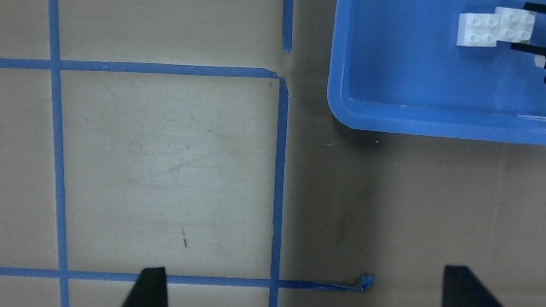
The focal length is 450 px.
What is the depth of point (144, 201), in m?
0.498
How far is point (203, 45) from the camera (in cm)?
46.9
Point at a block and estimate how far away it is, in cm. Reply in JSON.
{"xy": [478, 29], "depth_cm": 44.1}
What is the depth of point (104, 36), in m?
0.468
